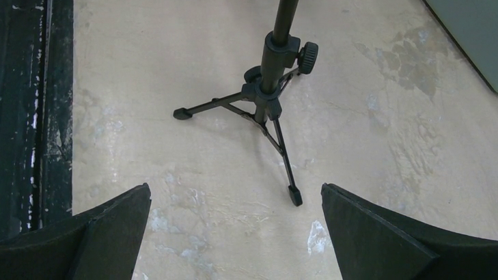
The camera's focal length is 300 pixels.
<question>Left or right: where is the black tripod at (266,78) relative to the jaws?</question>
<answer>Right.</answer>
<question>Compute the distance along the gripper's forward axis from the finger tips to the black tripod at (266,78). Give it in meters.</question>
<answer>0.112 m.</answer>
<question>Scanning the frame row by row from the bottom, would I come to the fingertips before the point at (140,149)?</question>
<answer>Yes.</answer>
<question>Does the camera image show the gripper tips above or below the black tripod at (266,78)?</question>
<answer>Below.</answer>
